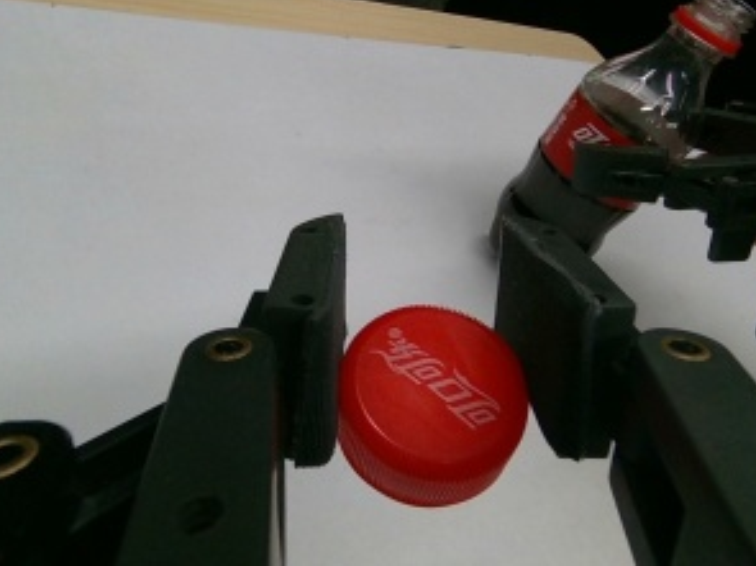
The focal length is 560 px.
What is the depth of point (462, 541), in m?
0.228
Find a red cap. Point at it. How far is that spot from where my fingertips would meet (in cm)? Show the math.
Where the fingertips would meet: at (434, 269), depth ~ 11.2 cm
Red cap: at (431, 405), depth ~ 8.7 cm
Ahead = object depth - fingertip depth = 8.7 - 11.2 = -2.5 cm
Right of the fingertips ~ -0.3 cm
Down from the fingertips ~ 2.1 cm
Straight-line distance = sqrt(ahead**2 + right**2 + down**2) = sqrt((-2.5)**2 + (-0.3)**2 + 2.1**2) = 3.3 cm
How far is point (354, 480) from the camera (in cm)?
22.6
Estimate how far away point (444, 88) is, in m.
0.444
